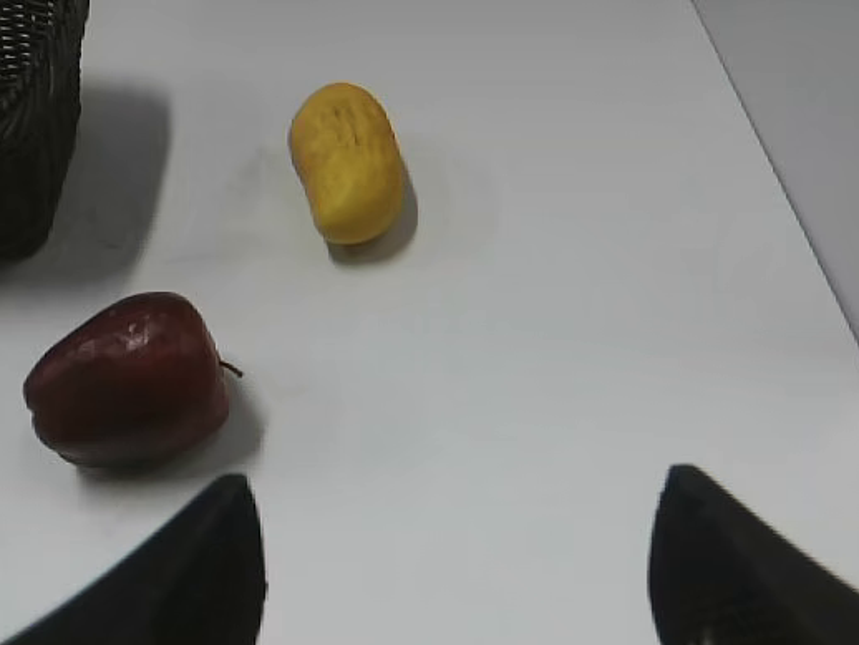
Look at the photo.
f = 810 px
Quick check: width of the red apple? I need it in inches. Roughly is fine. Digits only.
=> 3
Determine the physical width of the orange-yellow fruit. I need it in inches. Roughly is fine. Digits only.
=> 2
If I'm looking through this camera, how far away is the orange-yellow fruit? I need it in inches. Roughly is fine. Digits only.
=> 18
